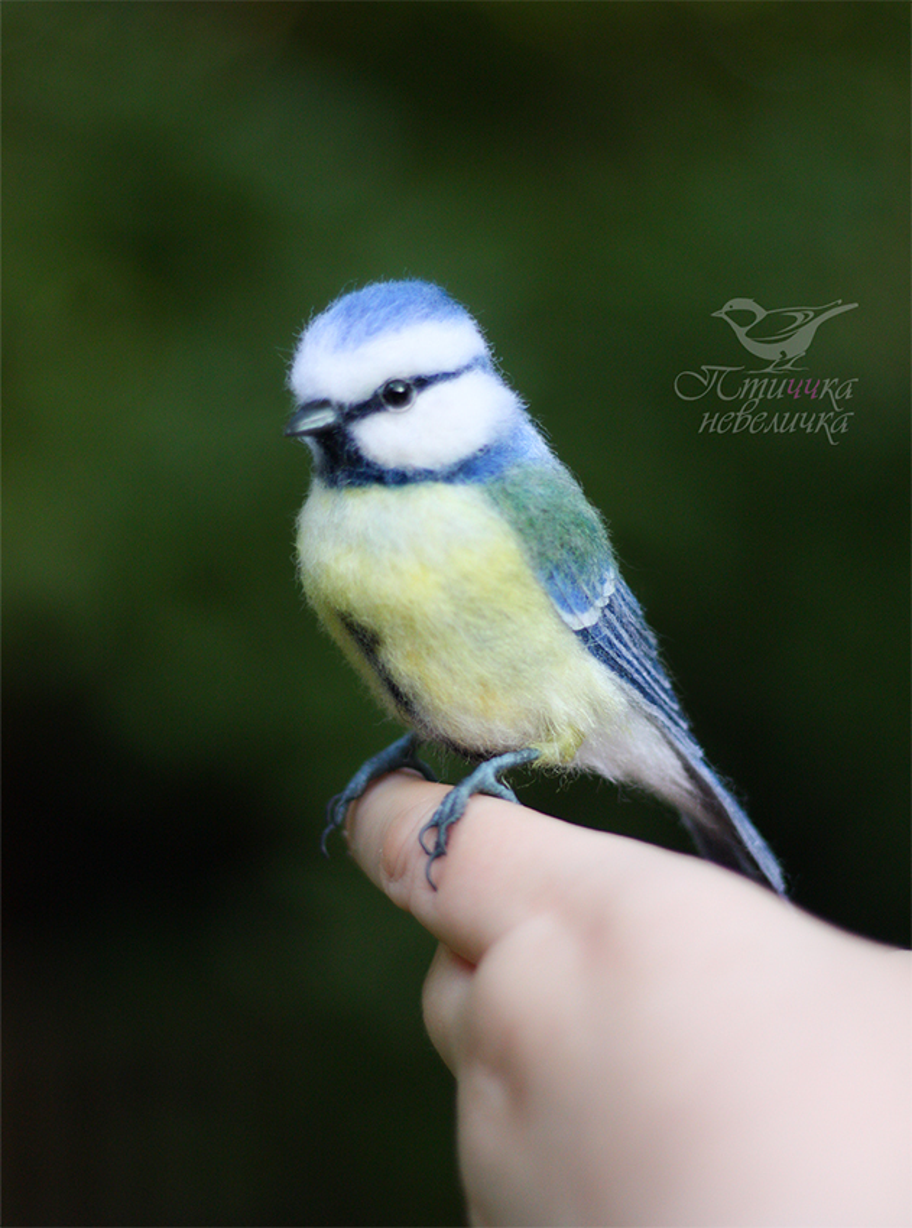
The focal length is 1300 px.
the blue tit figurine @ (480,575) width: 3.7 cm
viewer distance to the blue tit figurine @ (480,575): 16.6 cm
